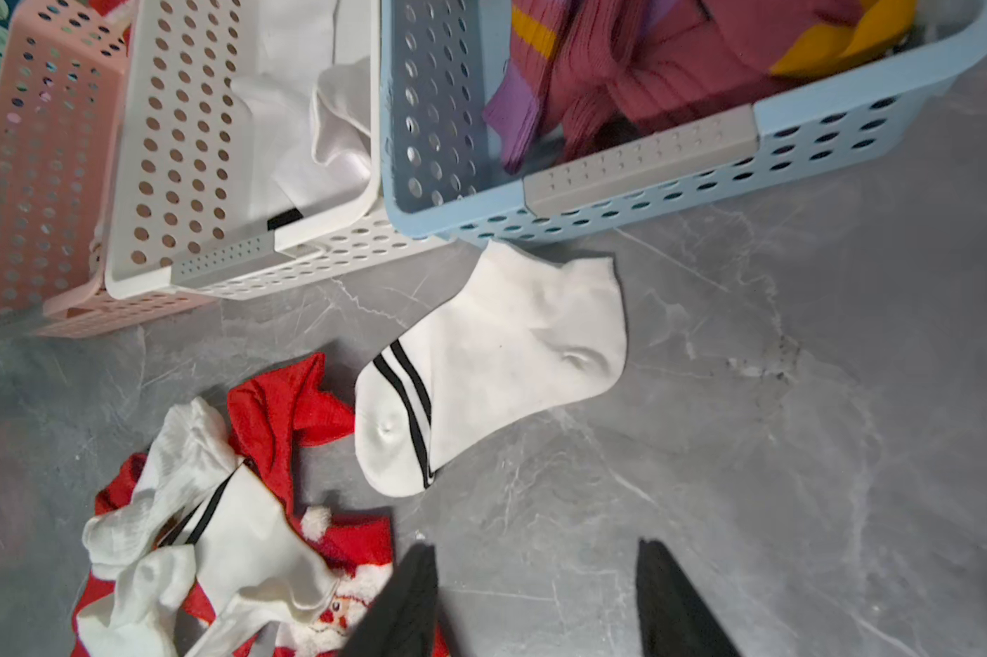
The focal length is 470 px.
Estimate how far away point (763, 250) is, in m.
0.217
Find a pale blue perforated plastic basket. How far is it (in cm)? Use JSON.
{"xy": [442, 39], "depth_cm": 26.2}
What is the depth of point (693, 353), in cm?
22.2
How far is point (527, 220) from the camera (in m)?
0.219
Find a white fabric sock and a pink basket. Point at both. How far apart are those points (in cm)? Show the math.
White fabric sock: at (128, 621), depth ≈ 28.8 cm
Pink basket: at (30, 264), depth ≈ 40.3 cm
Difference in the image plane ≈ 27.8 cm
Depth difference = 40.3 - 28.8 = 11.5 cm
Total distance = sqrt(difference in the image plane^2 + depth difference^2) = sqrt(27.8^2 + 11.5^2) = 30.1 cm
